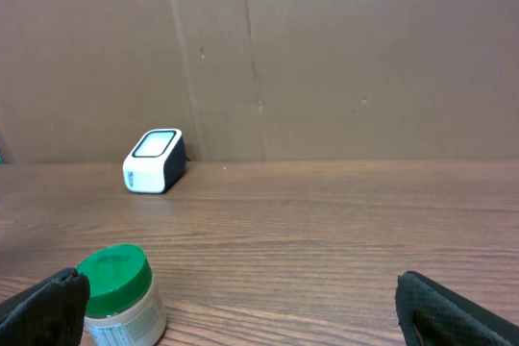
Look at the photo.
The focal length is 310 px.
Question: Left or right: where is the jar at pixel (126, 308) relative to the jaws?
Options: left | right
Answer: left

Question: camera image wise should i go up or down to be aiming at the jar at pixel (126, 308)
Options: up | down
Answer: down

Question: fingertips to the jar at pixel (126, 308), forward component along the tool axis only?
Options: 170 mm | 115 mm | 77 mm
Answer: 115 mm

